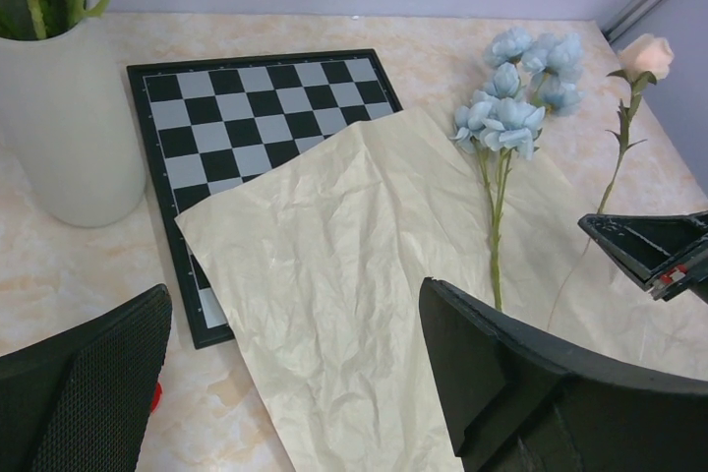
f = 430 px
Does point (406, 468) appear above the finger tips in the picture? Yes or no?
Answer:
No.
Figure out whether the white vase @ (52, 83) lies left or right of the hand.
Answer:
Looks like left.
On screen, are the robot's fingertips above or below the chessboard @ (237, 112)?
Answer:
In the image, the robot's fingertips are below the chessboard @ (237, 112).
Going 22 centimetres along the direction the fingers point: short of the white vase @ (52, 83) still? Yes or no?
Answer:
No
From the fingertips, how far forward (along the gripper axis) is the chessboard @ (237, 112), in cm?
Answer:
Around 33 centimetres to go.
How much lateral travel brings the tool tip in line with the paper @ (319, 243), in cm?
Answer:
2 centimetres right, more or less.
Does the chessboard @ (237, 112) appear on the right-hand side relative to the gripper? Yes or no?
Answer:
No
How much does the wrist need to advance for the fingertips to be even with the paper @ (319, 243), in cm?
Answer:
Looks like 18 centimetres.
